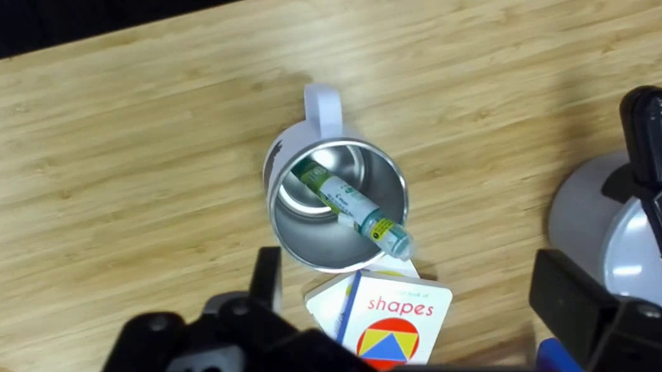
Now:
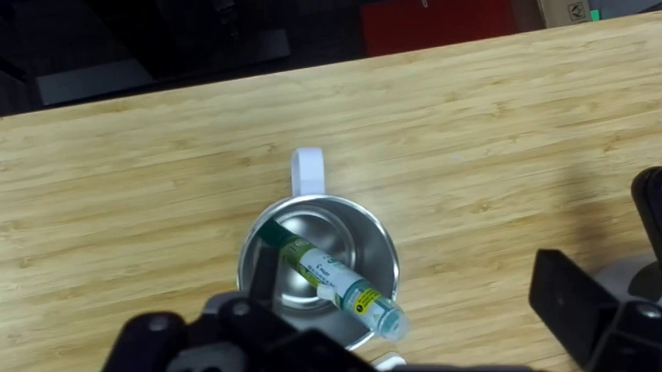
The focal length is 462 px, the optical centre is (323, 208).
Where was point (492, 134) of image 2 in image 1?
[497, 42]
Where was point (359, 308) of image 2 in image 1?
[375, 235]
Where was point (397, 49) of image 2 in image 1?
out of view
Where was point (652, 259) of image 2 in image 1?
[628, 160]
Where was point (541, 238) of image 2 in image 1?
[532, 140]
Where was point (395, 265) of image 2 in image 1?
[407, 197]
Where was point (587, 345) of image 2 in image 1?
on the gripper
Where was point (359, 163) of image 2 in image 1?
[367, 81]
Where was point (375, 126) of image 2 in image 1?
[383, 41]
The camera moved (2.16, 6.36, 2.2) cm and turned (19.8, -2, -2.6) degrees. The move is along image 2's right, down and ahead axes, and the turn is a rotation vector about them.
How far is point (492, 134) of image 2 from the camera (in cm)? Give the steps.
Match in image 1: (497, 42)
Lens distortion: small
Corrected for the turn = (497, 42) rotated by (-19.8, 2, 2.6) degrees = (509, 215)
Parallax in y = 215 - 134 = 81 px
Pixels from centre = 215 - 208 = 7 px
Depth = (focal length * move down - pixels from centre * move ahead) / parallax = (462 * 6.36 - 7 * 2.2) / 81 = (2938.32 - 15.4) / 81 = 2922.92 / 81 = 36.1 cm
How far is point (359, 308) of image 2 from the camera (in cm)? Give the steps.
Match in image 1: (375, 235)
Lens distortion: small
Corrected for the turn = (375, 235) rotated by (-19.8, 2, 2.6) degrees = (392, 409)
Parallax in y = 409 - 308 = 101 px
Pixels from centre = 409 - 208 = 201 px
Depth = (focal length * move down - pixels from centre * move ahead) / parallax = (462 * 6.36 - 201 * 2.2) / 101 = (2938.32 - 442.2) / 101 = 2496.12 / 101 = 24.7 cm
